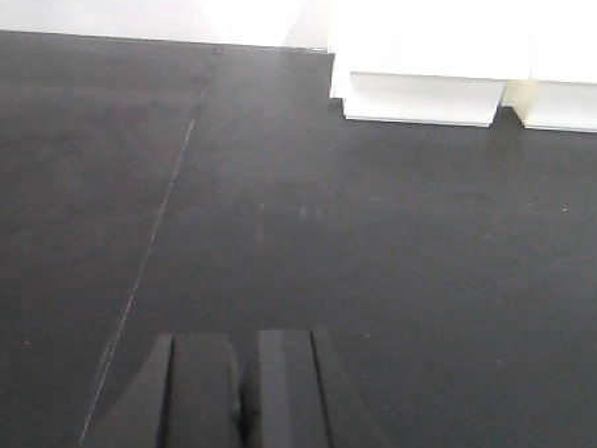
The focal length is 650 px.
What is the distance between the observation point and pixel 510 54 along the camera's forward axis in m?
0.565

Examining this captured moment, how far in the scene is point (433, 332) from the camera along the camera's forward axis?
36.3 cm

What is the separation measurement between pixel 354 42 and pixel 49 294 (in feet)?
1.076

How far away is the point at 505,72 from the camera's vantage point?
55.6 centimetres

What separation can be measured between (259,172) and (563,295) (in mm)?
223

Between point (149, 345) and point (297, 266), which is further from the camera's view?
point (297, 266)

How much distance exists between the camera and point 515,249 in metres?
0.438

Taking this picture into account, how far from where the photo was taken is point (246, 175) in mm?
494

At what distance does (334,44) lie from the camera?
75.3 centimetres

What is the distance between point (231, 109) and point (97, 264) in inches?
10.13

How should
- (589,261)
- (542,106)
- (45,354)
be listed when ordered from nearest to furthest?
1. (45,354)
2. (589,261)
3. (542,106)

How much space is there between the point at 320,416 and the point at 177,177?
0.409 m

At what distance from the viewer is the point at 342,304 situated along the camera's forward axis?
1.231 feet

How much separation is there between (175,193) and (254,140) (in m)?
0.108

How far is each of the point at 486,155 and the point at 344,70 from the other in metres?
0.137

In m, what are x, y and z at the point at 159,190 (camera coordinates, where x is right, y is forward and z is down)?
(-0.100, 0.465, -0.024)

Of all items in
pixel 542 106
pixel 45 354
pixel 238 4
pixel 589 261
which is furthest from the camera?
pixel 238 4

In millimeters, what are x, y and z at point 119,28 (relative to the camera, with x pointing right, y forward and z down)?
(-212, 763, -233)

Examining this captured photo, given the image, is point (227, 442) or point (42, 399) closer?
point (227, 442)

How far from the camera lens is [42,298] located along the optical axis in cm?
35.8

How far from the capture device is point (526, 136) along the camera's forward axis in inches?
23.19

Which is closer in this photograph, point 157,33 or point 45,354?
point 45,354

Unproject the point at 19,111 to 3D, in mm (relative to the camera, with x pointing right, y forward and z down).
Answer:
(-248, 563, -100)
